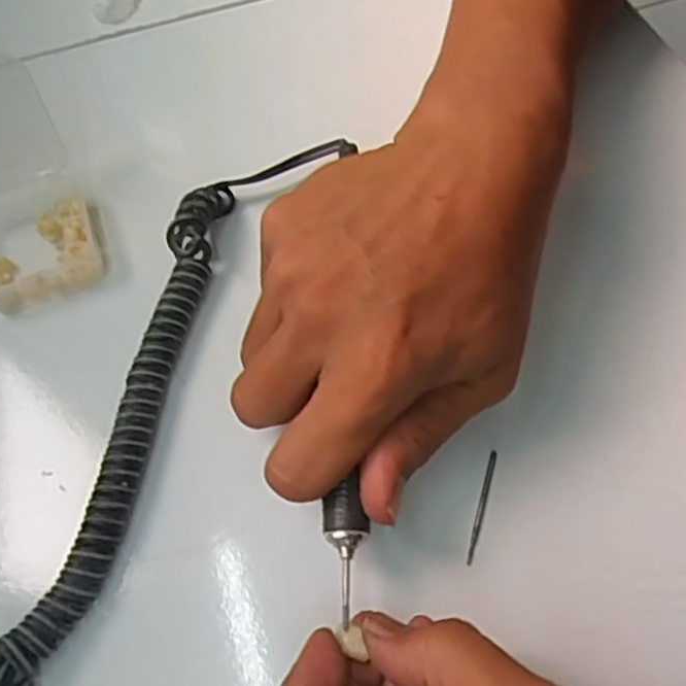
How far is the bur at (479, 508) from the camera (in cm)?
25.0
